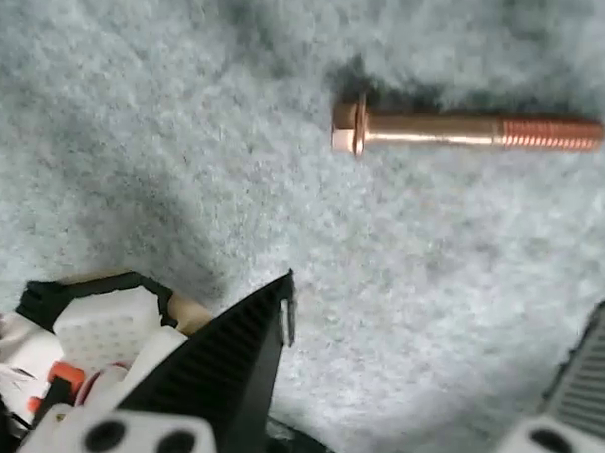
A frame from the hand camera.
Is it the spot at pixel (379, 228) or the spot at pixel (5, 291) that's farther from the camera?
The spot at pixel (5, 291).
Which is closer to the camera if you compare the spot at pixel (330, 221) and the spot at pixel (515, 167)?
The spot at pixel (515, 167).
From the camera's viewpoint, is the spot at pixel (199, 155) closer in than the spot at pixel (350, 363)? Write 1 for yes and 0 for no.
1
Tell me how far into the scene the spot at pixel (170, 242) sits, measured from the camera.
0.190 metres.
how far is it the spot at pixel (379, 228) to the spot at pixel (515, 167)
0.049 metres.
